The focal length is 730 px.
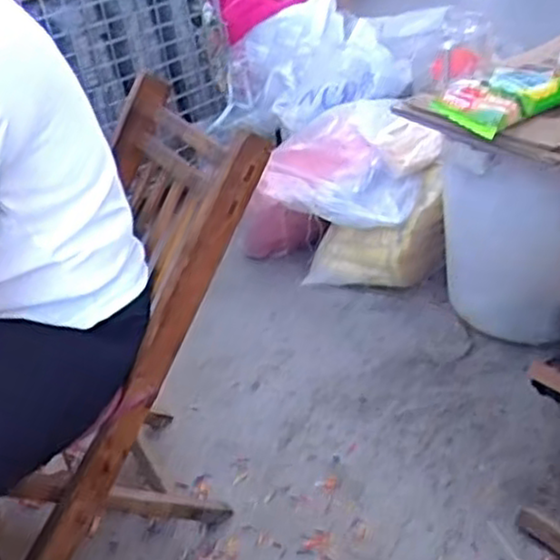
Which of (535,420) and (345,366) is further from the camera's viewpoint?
(345,366)

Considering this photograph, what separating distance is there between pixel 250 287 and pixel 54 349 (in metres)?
0.864

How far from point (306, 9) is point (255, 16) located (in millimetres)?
153

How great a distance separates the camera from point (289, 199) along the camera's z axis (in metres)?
1.567

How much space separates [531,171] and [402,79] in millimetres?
720

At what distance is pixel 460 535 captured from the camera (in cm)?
113.3

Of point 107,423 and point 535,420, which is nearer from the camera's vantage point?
point 107,423

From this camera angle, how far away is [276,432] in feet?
4.341

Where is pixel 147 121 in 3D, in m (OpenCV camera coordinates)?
(-0.202, -0.242, 1.101)

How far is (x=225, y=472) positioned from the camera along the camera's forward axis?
1.265m

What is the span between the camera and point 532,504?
1158 mm

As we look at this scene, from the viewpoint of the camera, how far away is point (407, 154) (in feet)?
4.835

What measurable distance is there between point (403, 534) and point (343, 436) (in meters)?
0.212

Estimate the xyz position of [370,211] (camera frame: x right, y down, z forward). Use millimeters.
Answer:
(183, -139, 1455)

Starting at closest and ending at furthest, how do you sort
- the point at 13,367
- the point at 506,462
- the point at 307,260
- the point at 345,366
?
1. the point at 13,367
2. the point at 506,462
3. the point at 345,366
4. the point at 307,260

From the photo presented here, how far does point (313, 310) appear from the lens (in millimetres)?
1586

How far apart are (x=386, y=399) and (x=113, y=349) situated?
0.626 metres

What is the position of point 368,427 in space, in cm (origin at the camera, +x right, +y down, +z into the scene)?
(15.9, 26.2, 131.4)

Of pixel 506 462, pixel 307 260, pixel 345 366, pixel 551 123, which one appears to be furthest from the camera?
pixel 307 260

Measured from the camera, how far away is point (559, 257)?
1123 mm

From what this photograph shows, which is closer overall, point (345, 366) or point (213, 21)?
point (345, 366)

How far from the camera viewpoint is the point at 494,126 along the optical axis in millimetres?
1107

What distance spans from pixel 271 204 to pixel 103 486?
806 millimetres
